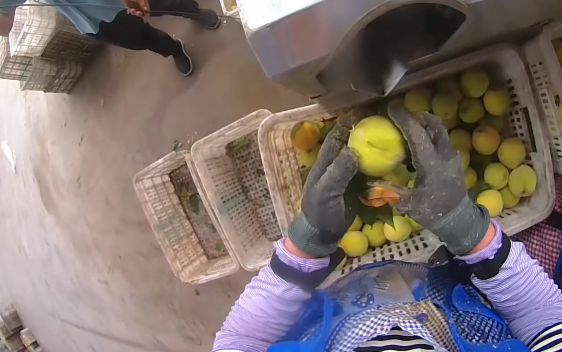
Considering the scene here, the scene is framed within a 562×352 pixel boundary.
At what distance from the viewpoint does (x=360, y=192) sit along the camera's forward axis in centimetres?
33.0

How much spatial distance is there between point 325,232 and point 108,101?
7.386 ft

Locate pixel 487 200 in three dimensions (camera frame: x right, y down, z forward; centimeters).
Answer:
(41.3, 6.5, 48.9)

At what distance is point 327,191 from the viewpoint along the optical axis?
298mm

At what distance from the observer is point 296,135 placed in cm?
59.8

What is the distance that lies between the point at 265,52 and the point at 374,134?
137mm

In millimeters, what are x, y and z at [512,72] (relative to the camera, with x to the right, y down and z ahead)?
(455, -193, 420)

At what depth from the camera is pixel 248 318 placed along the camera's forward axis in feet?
1.151

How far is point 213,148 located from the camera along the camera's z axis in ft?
4.054

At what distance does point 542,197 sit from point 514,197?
73 millimetres

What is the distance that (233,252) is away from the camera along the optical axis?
1127 millimetres

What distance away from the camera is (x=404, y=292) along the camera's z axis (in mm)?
351

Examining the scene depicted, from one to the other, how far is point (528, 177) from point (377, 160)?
1.301 ft

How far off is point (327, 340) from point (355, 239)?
0.347m

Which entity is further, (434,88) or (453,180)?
(434,88)

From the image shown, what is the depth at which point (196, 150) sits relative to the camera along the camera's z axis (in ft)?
3.612

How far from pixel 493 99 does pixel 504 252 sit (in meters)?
0.366

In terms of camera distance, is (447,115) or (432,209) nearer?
(432,209)

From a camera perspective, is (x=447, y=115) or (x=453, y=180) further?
(x=447, y=115)

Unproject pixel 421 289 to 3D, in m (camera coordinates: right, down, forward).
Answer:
(0.184, 0.164, 0.351)

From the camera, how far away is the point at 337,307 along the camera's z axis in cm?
38.2
